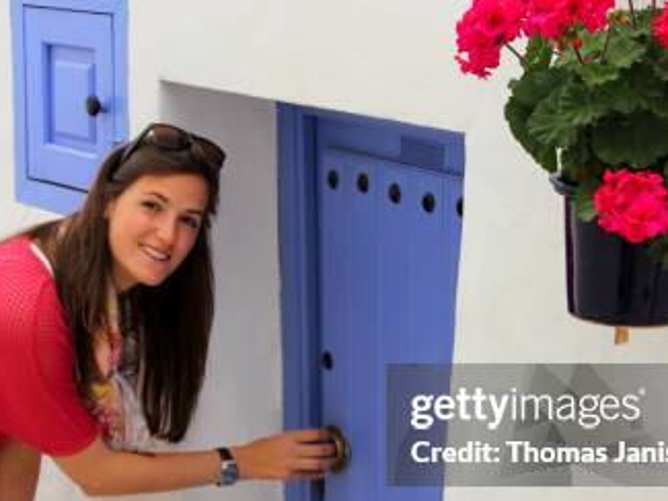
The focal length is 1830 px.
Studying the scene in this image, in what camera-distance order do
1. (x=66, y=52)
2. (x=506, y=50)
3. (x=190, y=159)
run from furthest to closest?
(x=66, y=52) → (x=190, y=159) → (x=506, y=50)

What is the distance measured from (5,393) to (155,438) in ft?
1.93

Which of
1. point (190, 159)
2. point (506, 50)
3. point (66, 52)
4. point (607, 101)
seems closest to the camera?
point (607, 101)

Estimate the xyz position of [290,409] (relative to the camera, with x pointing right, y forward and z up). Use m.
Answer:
(-0.09, 3.98, -0.35)

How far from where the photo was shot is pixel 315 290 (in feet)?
12.7

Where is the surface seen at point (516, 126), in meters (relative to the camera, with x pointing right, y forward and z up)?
(0.24, 2.38, 0.16)

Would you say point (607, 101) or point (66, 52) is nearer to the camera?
point (607, 101)

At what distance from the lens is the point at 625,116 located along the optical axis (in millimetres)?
2255

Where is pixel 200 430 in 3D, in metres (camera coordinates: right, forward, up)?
(-0.28, 3.87, -0.38)

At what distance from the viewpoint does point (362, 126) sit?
3668 mm

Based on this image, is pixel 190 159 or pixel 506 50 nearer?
pixel 506 50

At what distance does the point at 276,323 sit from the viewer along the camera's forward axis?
3.93 m

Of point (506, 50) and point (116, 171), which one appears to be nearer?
point (506, 50)

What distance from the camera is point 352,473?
3864mm

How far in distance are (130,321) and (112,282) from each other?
27 centimetres

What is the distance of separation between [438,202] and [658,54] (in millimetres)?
1262

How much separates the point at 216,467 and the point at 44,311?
1.84 feet

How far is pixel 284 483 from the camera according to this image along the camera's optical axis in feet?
13.3

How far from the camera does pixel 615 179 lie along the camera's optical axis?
2.21 m

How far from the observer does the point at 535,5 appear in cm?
229

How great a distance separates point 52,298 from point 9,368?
15cm

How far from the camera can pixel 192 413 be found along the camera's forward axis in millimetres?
3787

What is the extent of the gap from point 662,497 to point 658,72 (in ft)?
2.55
